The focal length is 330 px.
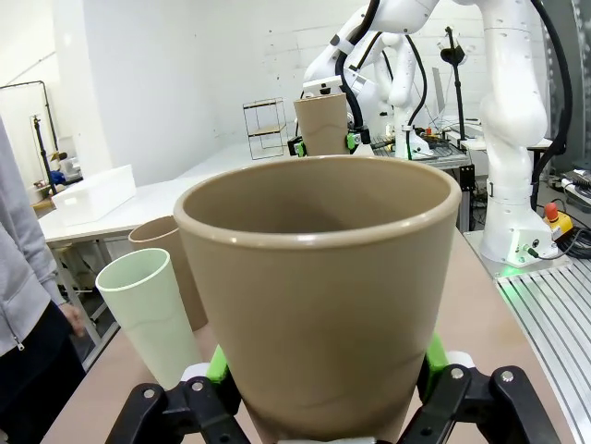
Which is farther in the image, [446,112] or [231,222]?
[446,112]

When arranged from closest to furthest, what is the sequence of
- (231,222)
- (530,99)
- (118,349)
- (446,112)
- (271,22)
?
(231,222) → (118,349) → (530,99) → (446,112) → (271,22)

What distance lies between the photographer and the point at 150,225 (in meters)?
0.467

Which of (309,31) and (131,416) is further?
(309,31)

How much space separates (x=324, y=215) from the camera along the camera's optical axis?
0.136 m

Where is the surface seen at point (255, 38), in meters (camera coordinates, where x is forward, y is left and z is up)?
(3.116, 0.433, 1.991)

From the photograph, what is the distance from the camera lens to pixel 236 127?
11.485 ft

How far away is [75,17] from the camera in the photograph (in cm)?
133.9

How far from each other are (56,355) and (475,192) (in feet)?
8.153

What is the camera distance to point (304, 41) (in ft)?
10.257

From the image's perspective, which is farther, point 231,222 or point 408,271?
point 231,222

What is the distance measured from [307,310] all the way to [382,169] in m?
0.069

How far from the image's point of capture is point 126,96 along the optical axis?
1.842 metres

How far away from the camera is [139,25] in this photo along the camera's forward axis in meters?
1.918

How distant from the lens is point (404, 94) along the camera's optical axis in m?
1.660

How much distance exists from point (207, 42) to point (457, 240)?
11.387 ft

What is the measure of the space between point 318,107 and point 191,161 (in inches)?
99.20

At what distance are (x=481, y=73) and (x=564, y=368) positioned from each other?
340.2cm

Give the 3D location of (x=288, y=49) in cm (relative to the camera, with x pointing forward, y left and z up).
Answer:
(316.8, 8.3, 186.7)

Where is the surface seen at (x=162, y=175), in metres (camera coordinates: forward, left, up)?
(2.286, 0.971, 0.384)

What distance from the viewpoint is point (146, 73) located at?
81.46 inches

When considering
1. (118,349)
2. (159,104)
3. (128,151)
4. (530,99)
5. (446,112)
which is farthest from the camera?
(446,112)
